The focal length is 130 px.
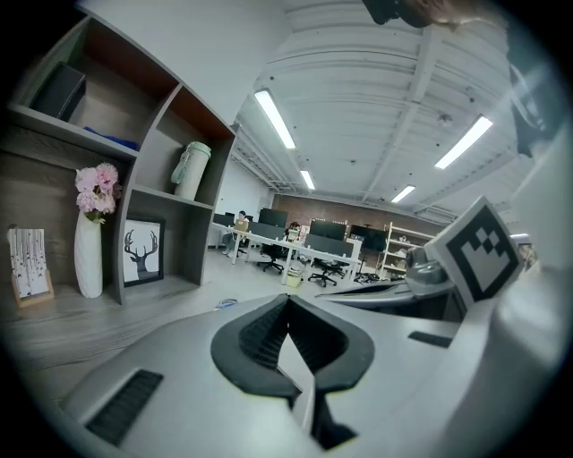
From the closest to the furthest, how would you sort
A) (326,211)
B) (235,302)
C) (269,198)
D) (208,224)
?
(235,302), (208,224), (326,211), (269,198)

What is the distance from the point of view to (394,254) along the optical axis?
3.71 m

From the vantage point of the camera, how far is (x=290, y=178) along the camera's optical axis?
4541 millimetres

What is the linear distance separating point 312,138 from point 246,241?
2.97 meters

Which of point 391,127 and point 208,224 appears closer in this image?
point 208,224

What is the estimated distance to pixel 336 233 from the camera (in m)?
2.20

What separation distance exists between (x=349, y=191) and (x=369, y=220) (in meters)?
1.26

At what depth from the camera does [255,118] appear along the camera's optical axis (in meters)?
2.07

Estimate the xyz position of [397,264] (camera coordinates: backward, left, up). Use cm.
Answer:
(-368.2, -374.0, -119.6)

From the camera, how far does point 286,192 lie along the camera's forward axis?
5.21 metres

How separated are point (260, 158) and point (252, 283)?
10.557 ft

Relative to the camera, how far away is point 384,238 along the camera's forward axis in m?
4.01

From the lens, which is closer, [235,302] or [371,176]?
[235,302]

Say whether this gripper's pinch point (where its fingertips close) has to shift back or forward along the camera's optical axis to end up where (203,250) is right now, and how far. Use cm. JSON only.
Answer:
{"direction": "forward", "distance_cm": 29.6}

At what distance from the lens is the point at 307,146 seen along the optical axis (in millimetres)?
2681

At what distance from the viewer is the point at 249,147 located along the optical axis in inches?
121.84

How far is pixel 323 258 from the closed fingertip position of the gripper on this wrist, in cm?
219.1

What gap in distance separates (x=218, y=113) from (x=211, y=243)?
362.9cm

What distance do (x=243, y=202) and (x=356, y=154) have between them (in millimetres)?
3556

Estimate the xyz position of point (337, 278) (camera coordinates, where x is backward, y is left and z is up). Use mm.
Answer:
(-3382, -1425, -1351)

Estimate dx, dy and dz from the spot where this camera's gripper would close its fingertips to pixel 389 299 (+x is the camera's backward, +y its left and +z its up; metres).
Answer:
(0.030, -0.070, 0.000)

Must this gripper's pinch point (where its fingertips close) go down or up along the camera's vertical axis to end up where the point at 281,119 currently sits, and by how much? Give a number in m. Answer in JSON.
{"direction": "up", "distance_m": 1.568}

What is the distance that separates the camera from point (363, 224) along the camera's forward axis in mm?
4438

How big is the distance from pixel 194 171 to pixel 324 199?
4953 millimetres

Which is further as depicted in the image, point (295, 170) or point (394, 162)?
point (295, 170)

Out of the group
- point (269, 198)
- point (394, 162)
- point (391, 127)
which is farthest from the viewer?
point (269, 198)

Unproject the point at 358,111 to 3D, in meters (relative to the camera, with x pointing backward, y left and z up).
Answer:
(-1.480, -1.091, 1.748)
